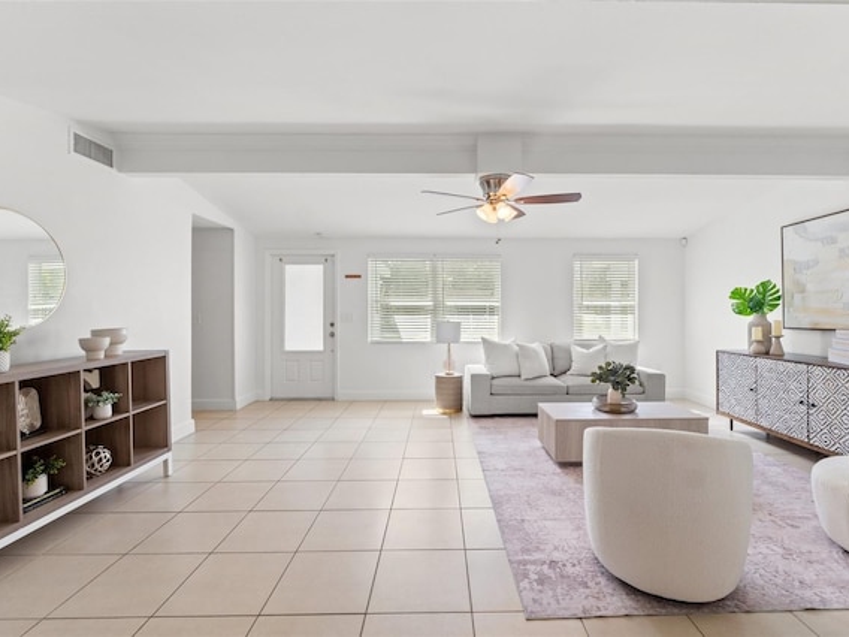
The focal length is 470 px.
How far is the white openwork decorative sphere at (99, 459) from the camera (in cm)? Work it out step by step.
Opposite edges: (97, 444), (97, 476)
True size ≈ 21.5 cm
Size in the image = 476 - 444 = 32 px
Distance from the camera = focal length * true size / size in the image = 470 * 21.5 / 32 = 315.8 cm
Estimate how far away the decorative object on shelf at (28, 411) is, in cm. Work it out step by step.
Opposite edges: (26, 386), (28, 435)
True size ≈ 28.4 cm
Size in the image = sqrt((28 - 26)^2 + (435 - 386)^2) = 49 px
Distance from the camera = focal length * true size / size in the image = 470 * 28.4 / 49 = 272.4 cm
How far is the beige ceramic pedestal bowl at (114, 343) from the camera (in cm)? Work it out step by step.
Opposite edges: (90, 334), (127, 334)
True size ≈ 27.3 cm
Size in the image = 127 - 90 = 37 px
Distance from the camera = focal length * true size / size in the image = 470 * 27.3 / 37 = 346.8 cm
